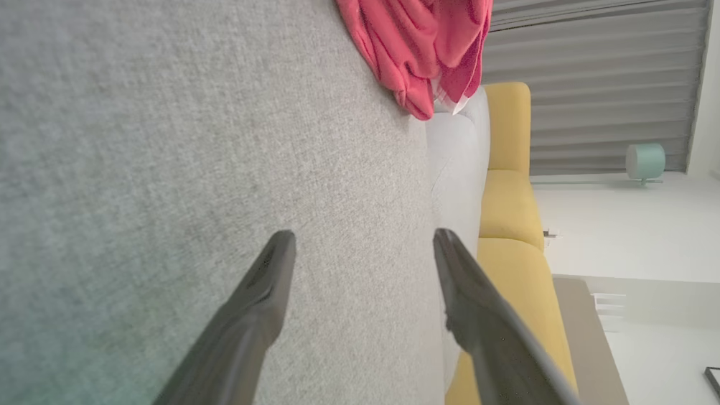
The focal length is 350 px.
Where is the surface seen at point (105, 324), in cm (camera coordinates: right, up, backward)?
(-5.9, -2.8, -8.0)

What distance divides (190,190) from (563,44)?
379.3 centimetres

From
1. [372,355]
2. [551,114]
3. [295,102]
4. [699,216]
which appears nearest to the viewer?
[295,102]

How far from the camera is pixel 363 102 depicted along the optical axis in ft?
0.648

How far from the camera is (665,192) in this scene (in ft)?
9.085

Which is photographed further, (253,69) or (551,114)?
(551,114)

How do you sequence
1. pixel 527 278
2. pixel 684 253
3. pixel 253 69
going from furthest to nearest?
pixel 684 253 → pixel 527 278 → pixel 253 69

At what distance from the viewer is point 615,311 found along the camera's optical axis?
1776mm

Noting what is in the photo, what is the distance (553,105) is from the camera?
328.6 cm

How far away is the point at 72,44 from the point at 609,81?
3.915 meters

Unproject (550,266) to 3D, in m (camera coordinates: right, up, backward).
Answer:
(1.097, -0.369, -1.983)

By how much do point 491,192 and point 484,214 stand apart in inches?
14.69

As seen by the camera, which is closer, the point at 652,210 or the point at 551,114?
the point at 652,210

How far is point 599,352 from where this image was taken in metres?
1.369

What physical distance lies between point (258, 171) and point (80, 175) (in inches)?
2.11

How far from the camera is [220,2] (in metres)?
0.107

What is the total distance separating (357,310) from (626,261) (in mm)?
2315

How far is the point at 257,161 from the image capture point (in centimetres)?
12.1

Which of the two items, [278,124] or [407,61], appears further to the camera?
[407,61]

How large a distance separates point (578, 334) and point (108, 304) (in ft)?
5.937

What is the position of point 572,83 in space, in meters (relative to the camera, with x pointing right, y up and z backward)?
(1.940, 1.085, -3.176)

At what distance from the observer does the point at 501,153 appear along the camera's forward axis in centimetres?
273.5

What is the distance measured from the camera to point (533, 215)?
191.2 cm
